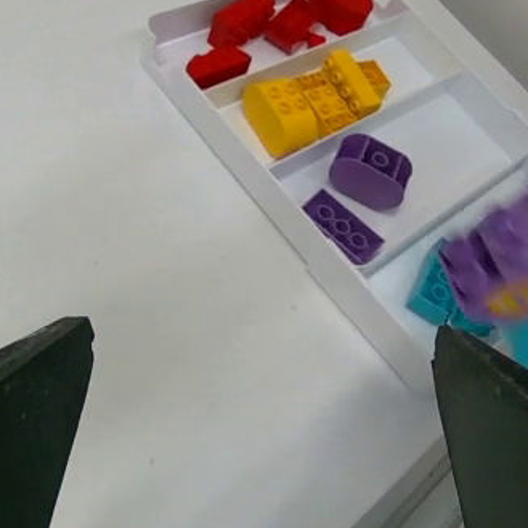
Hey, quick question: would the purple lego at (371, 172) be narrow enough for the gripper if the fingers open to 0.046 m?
nope
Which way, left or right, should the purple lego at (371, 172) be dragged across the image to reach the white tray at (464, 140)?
right
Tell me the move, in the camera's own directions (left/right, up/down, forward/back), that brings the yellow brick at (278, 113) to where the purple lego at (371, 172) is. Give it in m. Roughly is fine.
0.07 m to the right, 0.05 m down, 0.00 m forward
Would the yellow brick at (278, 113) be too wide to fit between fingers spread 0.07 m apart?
nope
